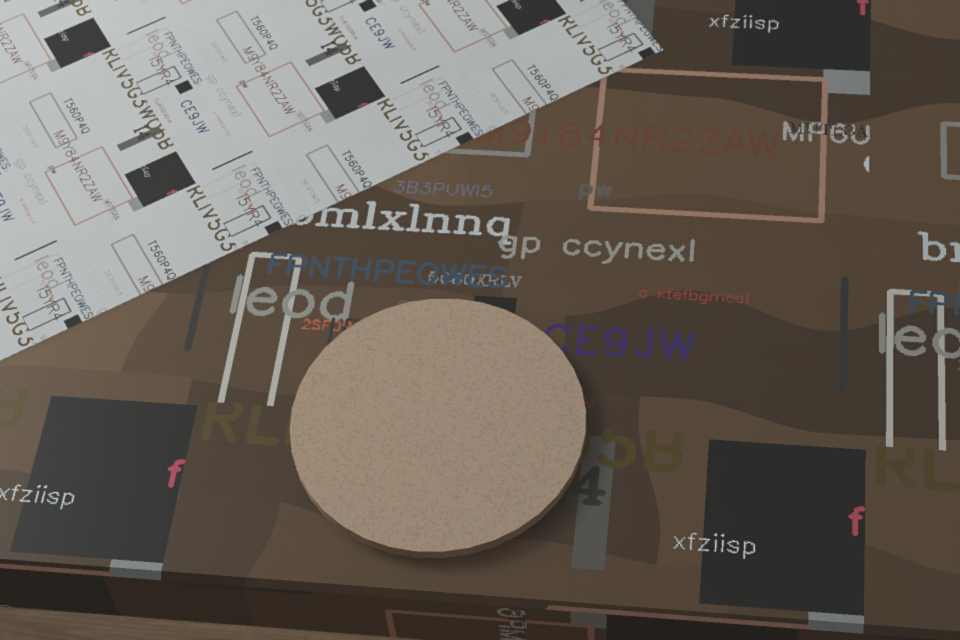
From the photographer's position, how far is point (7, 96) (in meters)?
0.71

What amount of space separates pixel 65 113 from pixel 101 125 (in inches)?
0.56

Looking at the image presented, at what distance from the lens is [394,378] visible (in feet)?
2.08

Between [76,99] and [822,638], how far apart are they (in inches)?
12.16

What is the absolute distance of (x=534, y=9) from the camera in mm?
720

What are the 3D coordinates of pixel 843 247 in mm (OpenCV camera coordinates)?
(114, -23, 657)

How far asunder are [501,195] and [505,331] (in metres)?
0.06

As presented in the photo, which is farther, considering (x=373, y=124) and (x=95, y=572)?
(x=373, y=124)

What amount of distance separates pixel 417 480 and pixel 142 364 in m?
0.10

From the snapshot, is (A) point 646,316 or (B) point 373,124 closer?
(A) point 646,316

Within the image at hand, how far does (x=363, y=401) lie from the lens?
0.63m

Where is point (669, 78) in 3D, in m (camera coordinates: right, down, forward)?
(0.063, -0.081, 0.700)

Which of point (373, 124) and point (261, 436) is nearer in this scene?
point (261, 436)

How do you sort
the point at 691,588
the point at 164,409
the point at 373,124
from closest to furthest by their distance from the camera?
1. the point at 691,588
2. the point at 164,409
3. the point at 373,124

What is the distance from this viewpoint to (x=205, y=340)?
650 millimetres

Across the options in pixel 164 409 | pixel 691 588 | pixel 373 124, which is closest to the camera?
pixel 691 588

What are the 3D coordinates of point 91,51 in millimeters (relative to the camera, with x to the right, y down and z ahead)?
(-134, -92, 721)

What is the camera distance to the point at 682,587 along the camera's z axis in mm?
593

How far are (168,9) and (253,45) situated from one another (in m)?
0.04

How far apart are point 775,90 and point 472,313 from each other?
0.13m

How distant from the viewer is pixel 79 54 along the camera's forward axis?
0.72m

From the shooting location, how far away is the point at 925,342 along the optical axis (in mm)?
635

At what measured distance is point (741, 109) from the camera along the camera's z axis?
2.265 ft
